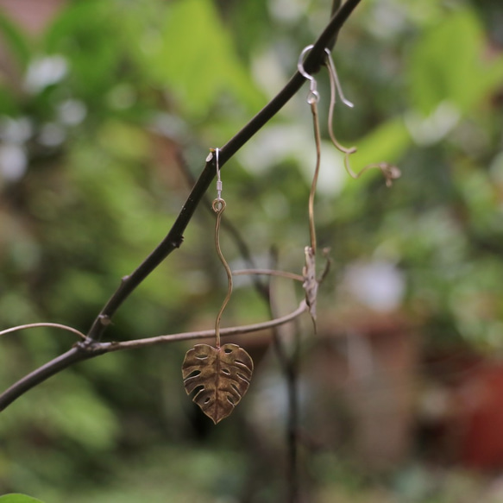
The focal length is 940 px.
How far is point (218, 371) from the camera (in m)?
0.254
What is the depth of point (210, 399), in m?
0.254
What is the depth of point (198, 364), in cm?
25.5
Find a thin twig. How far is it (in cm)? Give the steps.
Location: (201, 333)
Opposite edges: (92, 350), (304, 311)
Size in pixels = sqrt((304 - 92)^2 + (350 - 311)^2) = 216 px
Physical size ≈ 6.1 cm
Distance = focal length * physical size / size in pixels = 940 * 6.1 / 216 = 26.5 cm
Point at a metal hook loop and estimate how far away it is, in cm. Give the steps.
Location: (310, 78)
Opposite edges: (304, 47), (314, 102)
Size in pixels = sqrt((314 - 304)^2 + (102 - 47)^2) = 56 px
Physical size ≈ 1.6 cm
Distance = focal length * physical size / size in pixels = 940 * 1.6 / 56 = 26.9 cm
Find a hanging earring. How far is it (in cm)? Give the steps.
Location: (218, 361)
Opposite edges: (216, 423), (218, 151)
Size in pixels = sqrt((218 - 216)^2 + (423 - 151)^2) = 272 px
Physical size ≈ 7.4 cm
Distance = focal length * physical size / size in pixels = 940 * 7.4 / 272 = 25.6 cm
